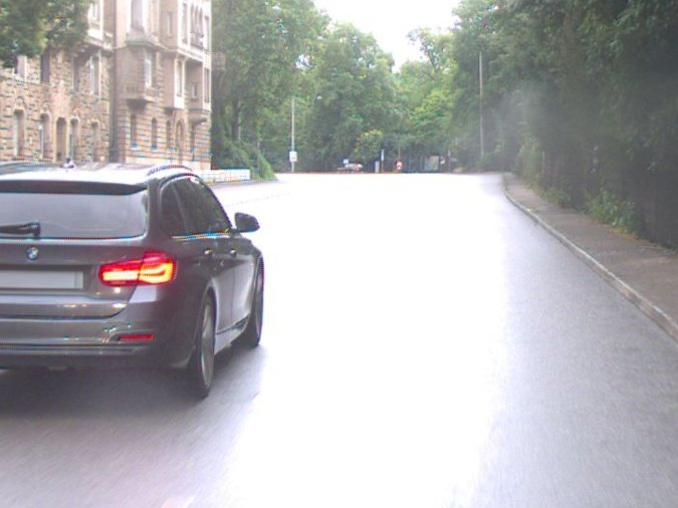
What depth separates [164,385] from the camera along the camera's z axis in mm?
9397

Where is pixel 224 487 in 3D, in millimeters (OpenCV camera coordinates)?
(-522, 1031, 7699)

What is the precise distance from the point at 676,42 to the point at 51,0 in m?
37.4

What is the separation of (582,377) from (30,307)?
433 cm

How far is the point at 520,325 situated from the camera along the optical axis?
1500 cm

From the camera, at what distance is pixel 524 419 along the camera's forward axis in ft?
32.3

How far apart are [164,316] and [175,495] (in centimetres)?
194

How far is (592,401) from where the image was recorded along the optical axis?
1041cm

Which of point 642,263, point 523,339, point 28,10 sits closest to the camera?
point 523,339

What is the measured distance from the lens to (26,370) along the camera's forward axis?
895 cm

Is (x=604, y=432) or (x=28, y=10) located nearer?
(x=604, y=432)

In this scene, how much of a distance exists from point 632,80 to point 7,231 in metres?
14.9

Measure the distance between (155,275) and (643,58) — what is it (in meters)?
14.8

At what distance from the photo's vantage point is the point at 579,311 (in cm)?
1612

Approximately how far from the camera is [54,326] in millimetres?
9106

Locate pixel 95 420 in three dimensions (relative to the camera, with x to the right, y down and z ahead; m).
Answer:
(-1.36, 0.89, 9.38)

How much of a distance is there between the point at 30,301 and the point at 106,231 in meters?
0.54

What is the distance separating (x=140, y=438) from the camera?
9042mm

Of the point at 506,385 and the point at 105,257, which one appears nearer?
the point at 105,257

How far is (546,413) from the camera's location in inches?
390

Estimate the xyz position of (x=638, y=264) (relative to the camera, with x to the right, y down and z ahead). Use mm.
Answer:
(3865, 135, 20781)

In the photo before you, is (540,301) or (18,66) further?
(18,66)

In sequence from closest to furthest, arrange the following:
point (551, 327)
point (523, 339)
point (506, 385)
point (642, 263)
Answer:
1. point (506, 385)
2. point (523, 339)
3. point (551, 327)
4. point (642, 263)
